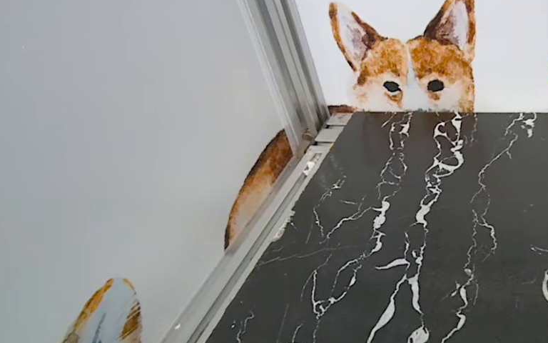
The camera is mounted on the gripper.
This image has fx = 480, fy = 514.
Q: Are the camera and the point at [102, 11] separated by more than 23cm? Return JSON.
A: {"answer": true}
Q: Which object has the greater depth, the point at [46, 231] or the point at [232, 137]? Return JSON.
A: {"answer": "point at [232, 137]"}
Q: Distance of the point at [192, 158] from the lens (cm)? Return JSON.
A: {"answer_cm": 44.0}
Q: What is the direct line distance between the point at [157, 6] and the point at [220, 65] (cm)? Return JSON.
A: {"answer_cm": 7.1}
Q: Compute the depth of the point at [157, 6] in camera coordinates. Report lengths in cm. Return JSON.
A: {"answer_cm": 41.4}
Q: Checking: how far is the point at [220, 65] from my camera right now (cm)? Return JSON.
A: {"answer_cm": 46.7}
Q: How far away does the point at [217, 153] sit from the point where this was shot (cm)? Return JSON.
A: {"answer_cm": 46.2}
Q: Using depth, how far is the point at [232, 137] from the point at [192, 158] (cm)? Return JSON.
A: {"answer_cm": 5.3}
